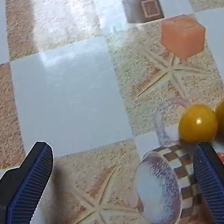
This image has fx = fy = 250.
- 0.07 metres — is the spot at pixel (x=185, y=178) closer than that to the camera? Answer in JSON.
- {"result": false}
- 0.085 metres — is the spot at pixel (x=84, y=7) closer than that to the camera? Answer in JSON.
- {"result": false}
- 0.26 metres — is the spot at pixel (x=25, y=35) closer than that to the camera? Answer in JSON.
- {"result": true}
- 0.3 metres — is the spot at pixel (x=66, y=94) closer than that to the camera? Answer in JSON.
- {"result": true}
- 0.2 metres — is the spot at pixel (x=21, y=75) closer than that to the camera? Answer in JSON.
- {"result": true}
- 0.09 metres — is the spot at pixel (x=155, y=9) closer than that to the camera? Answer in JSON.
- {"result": false}
